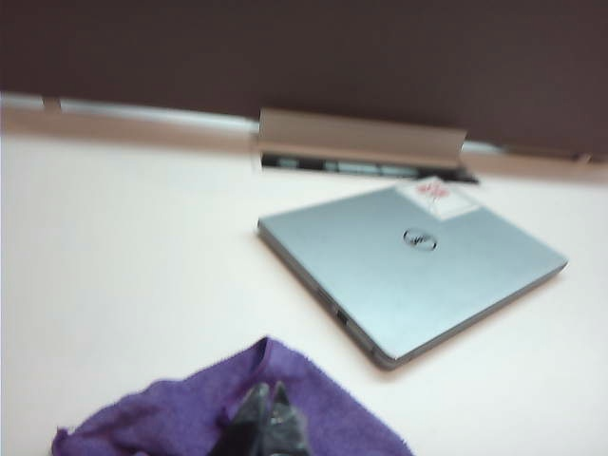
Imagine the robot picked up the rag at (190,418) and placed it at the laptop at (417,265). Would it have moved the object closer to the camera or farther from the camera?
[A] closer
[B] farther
B
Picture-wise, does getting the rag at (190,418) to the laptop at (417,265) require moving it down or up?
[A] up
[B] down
A
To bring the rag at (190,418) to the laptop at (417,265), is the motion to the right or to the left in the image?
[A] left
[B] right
B
